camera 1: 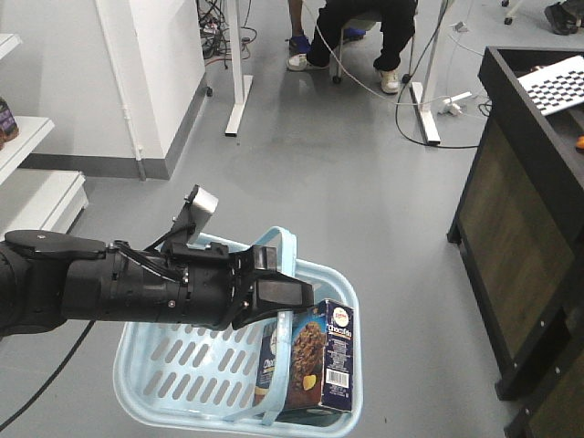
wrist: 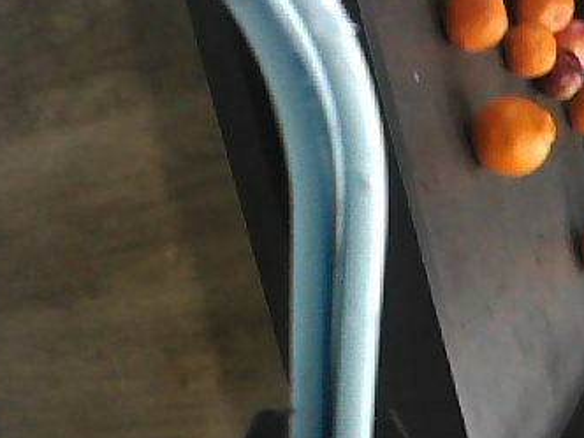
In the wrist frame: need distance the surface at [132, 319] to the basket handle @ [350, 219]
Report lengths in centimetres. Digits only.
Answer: 81.2
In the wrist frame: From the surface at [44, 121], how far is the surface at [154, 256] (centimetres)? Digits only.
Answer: 17.7
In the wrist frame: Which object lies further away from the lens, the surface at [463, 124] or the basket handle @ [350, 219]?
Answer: surface at [463, 124]
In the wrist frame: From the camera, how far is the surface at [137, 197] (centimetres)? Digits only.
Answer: 84.7
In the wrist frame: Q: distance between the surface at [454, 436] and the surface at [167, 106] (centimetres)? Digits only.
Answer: 39.1
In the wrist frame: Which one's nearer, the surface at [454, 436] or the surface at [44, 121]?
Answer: surface at [454, 436]
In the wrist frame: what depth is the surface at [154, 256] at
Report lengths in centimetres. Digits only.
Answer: 85.0
